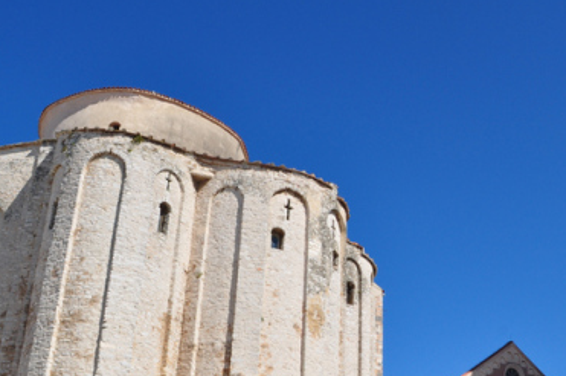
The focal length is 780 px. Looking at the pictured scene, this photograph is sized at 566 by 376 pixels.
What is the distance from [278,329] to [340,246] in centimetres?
467

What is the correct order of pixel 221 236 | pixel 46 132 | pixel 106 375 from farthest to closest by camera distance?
pixel 46 132, pixel 221 236, pixel 106 375

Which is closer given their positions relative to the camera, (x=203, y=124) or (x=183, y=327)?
(x=183, y=327)

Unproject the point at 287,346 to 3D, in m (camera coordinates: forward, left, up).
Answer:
(23.09, -0.14, -4.68)

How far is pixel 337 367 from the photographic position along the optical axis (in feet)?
81.9

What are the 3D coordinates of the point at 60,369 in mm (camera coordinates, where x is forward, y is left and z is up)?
(20611, 5676, -4653)

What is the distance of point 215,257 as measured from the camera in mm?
24112

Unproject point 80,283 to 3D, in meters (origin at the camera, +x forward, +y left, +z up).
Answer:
(21.72, 5.43, -2.59)

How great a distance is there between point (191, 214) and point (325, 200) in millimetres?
4393

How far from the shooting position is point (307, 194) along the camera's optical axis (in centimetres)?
2555

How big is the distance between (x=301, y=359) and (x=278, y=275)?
8.64 feet

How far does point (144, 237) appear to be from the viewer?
22.8 metres

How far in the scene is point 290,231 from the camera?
24777 millimetres

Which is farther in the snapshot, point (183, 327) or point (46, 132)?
point (46, 132)

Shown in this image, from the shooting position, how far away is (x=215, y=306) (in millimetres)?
23403

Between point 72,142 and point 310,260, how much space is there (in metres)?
7.92

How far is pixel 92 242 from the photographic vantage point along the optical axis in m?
22.3

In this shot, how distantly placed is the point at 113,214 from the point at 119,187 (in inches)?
35.3

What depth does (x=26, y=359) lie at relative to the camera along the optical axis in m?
21.1

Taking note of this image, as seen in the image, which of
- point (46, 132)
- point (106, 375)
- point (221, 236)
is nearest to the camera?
point (106, 375)

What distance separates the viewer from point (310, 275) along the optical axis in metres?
24.4

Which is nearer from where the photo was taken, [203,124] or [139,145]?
[139,145]

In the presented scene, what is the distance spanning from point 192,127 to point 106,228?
651 centimetres
